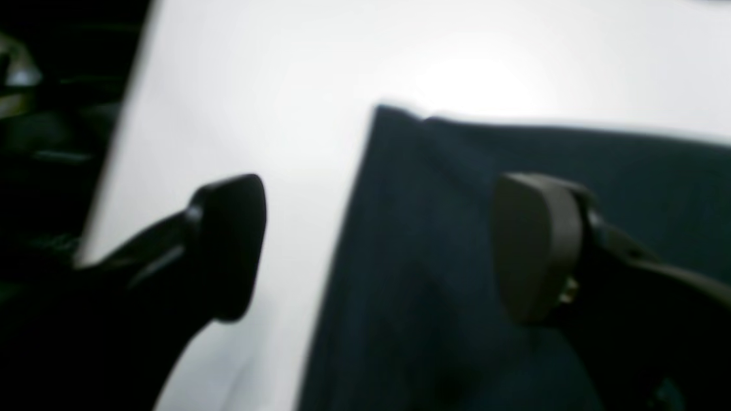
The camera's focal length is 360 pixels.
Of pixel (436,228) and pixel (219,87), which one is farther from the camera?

pixel (219,87)

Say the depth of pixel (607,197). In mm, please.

181 millimetres

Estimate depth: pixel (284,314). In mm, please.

195 millimetres

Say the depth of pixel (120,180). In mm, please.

231 millimetres

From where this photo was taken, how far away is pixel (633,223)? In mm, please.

176 millimetres

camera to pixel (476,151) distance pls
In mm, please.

199 millimetres

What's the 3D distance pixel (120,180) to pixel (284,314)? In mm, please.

138 millimetres

